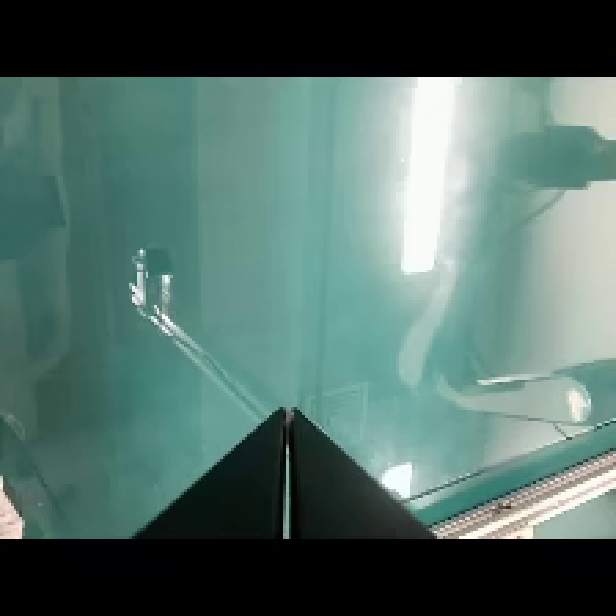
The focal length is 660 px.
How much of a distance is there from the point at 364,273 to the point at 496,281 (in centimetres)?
9.2

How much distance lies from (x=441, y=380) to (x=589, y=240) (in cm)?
12.4

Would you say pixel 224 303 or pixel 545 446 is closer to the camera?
pixel 224 303

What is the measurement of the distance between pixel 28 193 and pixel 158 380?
0.095 metres

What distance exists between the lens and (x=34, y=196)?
23.5cm

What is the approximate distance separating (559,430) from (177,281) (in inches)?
11.98

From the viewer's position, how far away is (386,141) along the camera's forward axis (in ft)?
0.984

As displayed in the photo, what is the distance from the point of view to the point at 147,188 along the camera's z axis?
254 millimetres

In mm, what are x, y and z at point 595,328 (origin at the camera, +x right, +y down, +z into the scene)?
(198, 6, 425)

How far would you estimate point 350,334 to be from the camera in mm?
330

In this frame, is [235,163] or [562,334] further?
[562,334]

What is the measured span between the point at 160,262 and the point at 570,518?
0.382m

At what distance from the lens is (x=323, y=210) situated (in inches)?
11.64

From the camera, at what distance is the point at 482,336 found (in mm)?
377

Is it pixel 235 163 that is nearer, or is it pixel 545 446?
pixel 235 163

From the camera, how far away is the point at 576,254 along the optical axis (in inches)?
15.36

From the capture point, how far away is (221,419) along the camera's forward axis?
30.9 centimetres

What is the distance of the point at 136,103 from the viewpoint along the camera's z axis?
0.240m

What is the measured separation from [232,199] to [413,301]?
0.391 feet

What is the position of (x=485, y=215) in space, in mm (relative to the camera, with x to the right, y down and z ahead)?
(103, -54, 345)

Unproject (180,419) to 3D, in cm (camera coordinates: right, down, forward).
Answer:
(-4.8, 4.5, 29.8)
